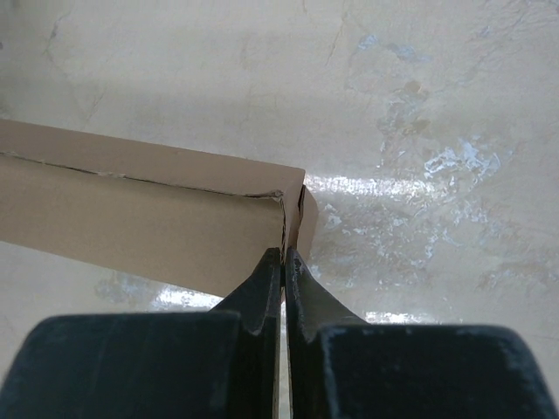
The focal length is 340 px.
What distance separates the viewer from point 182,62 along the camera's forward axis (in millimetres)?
358

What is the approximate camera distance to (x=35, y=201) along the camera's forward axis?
172 millimetres

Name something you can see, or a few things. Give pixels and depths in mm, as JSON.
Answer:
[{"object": "box", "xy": [148, 210], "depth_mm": 161}]

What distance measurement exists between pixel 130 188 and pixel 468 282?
301 mm

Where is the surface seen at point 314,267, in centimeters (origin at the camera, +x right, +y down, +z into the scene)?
(2.8, 5.2, 34.0)

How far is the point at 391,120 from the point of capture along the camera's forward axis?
0.329m

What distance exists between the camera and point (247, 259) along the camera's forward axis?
155 millimetres

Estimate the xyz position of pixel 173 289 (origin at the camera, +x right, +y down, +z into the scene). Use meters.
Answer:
(-0.119, 0.078, 0.360)

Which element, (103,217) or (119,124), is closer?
(103,217)

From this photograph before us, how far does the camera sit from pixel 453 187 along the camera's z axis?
0.322m

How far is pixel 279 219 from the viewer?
0.150 meters

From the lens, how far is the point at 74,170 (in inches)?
6.64

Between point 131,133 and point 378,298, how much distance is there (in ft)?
1.010

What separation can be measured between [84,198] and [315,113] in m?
0.233

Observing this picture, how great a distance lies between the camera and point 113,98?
369 millimetres

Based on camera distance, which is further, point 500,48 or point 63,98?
point 63,98

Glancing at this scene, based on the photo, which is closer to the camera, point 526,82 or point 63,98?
point 526,82

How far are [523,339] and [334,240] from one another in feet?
0.641
